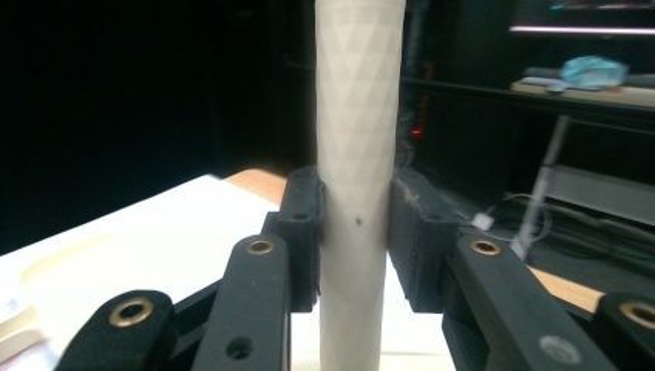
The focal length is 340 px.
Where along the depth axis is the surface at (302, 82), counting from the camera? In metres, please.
1.368 metres
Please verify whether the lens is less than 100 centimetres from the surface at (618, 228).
Nope
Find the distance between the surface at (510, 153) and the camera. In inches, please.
61.4 inches
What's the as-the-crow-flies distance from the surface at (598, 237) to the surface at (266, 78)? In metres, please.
1.727 metres
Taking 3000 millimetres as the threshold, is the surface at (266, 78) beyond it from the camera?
Nope
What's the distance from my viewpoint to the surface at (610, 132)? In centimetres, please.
126.6 centimetres
